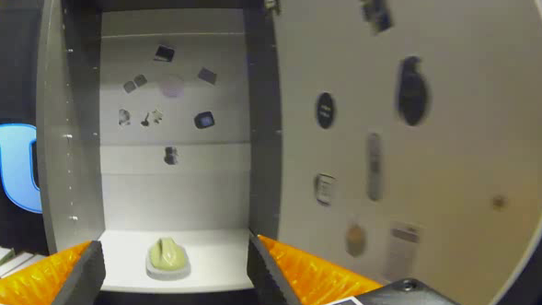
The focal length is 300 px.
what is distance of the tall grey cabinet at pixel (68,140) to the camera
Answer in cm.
40.2 cm.
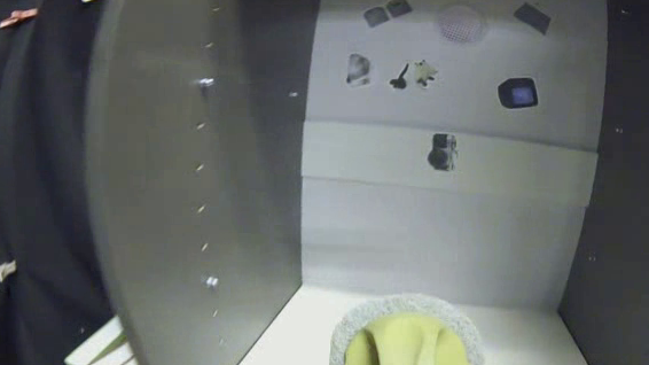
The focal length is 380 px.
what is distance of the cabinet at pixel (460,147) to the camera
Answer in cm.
39.6 cm.
